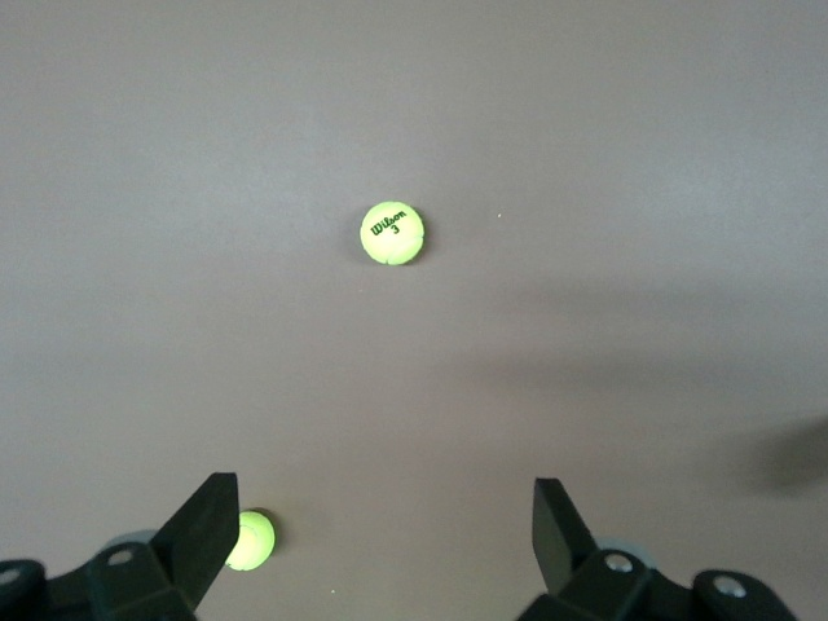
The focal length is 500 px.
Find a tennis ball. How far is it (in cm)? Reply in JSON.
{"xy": [392, 232], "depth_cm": 52.2}
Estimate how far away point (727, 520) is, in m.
0.622
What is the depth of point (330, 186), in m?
0.579
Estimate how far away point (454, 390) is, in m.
0.611
